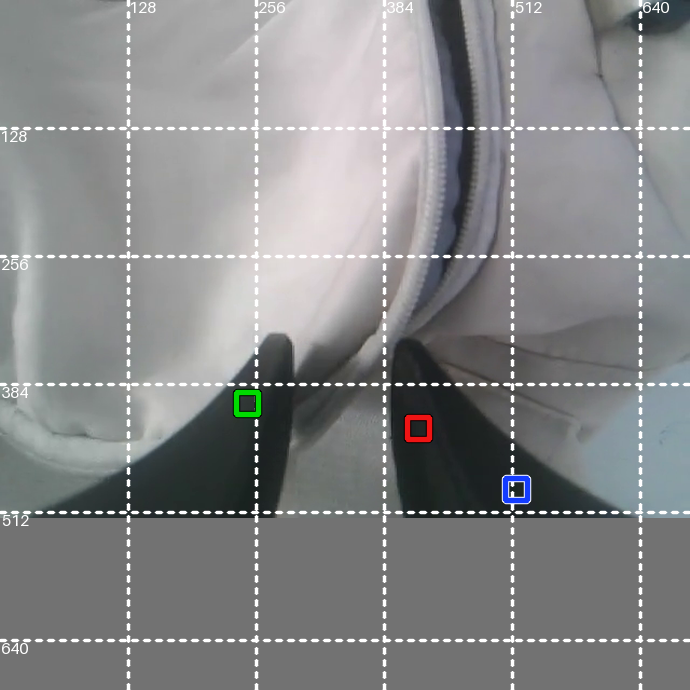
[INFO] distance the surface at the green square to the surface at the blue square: 42 millimeters
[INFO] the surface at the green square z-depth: 86 millimeters
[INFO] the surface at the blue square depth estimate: 66 millimeters
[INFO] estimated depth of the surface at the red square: 89 millimeters
